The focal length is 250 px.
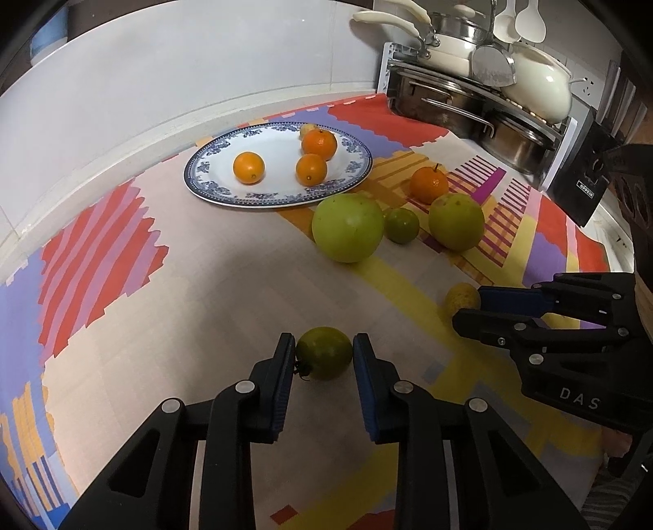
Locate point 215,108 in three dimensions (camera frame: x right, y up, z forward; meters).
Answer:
(-0.159, 0.248, 0.281)

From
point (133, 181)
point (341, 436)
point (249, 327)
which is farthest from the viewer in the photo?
point (133, 181)

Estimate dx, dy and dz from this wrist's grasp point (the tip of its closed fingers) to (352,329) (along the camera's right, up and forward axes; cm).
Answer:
(1.8, 0.2, 2.1)

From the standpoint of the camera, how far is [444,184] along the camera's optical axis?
0.221 metres

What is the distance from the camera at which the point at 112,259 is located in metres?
0.174

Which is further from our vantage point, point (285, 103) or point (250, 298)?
point (285, 103)

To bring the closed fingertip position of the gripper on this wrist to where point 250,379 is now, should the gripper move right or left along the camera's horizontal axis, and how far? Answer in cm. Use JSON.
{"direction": "left", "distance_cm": 2.6}

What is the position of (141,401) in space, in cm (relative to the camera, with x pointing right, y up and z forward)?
(-11.3, -7.7, 11.1)

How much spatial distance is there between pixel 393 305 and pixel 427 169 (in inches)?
5.90

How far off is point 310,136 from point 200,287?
20.0 centimetres

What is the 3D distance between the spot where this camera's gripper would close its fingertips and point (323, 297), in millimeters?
41

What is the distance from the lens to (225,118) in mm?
292

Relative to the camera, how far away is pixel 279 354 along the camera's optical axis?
0.318 ft

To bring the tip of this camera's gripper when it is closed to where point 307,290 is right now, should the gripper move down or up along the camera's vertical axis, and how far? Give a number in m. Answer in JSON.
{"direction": "up", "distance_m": 0.026}

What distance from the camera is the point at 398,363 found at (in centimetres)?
13.9

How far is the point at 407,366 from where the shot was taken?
0.453 ft

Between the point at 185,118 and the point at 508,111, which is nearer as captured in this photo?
the point at 185,118

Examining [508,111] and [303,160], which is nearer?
[303,160]

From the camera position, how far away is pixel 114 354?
0.125 meters

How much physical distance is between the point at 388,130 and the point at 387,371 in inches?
16.29

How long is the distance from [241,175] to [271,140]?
0.402ft

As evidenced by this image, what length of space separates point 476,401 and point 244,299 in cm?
14.4

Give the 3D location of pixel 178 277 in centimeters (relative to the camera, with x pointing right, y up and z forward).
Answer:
(-11.0, 0.0, 16.8)

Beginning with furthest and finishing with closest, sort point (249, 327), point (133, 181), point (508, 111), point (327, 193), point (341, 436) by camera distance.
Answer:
point (508, 111) → point (133, 181) → point (327, 193) → point (249, 327) → point (341, 436)

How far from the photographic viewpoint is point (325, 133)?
0.253 meters

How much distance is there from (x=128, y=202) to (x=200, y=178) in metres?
0.104

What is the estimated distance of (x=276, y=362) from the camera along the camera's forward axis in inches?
3.65
